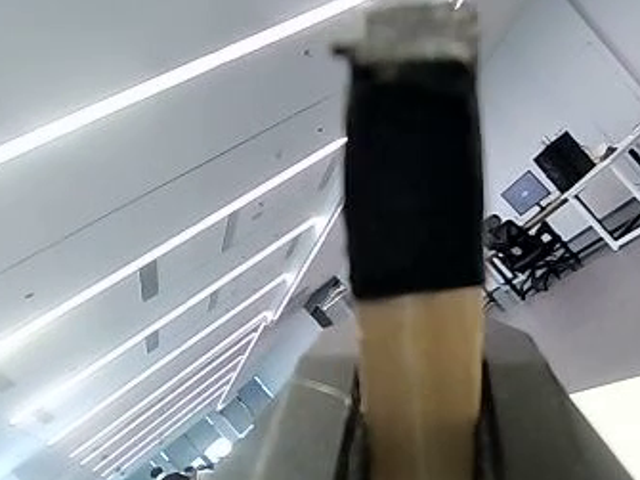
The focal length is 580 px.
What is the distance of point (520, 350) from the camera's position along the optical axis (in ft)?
0.25

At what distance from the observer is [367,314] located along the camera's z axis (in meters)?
0.06

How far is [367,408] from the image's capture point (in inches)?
2.60

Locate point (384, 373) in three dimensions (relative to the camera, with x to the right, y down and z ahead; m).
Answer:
(0.007, 0.015, 0.064)

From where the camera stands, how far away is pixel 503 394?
67 mm

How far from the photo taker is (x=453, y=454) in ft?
0.22

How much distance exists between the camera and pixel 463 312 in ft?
0.20

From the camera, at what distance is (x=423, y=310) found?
0.202 feet

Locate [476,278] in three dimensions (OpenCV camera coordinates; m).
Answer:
(0.017, 0.004, 0.060)

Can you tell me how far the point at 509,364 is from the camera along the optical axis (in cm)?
7.3

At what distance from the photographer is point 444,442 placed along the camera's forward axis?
66 mm

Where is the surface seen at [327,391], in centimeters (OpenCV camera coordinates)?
(0.1, 1.9, 7.2)
